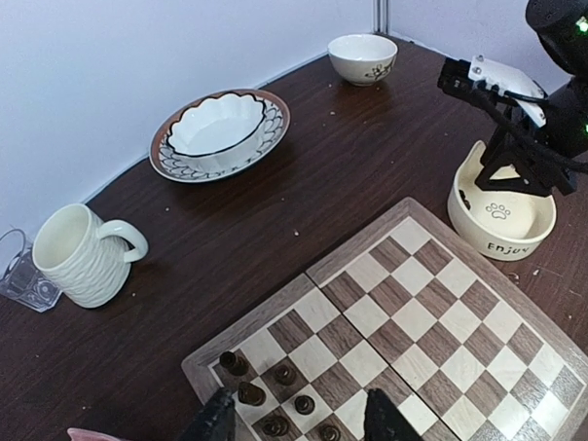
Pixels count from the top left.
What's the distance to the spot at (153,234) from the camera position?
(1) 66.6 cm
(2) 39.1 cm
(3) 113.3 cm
(2) 39.1 cm

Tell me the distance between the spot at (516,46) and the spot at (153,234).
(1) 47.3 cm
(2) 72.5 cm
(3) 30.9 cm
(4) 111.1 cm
(2) 72.5 cm

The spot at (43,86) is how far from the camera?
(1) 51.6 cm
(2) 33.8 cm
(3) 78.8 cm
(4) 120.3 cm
(2) 33.8 cm

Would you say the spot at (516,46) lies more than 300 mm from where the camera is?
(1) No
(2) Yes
(2) Yes

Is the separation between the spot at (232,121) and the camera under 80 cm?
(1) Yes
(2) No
(1) Yes

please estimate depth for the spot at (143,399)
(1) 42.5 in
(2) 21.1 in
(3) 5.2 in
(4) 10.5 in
(4) 10.5 in

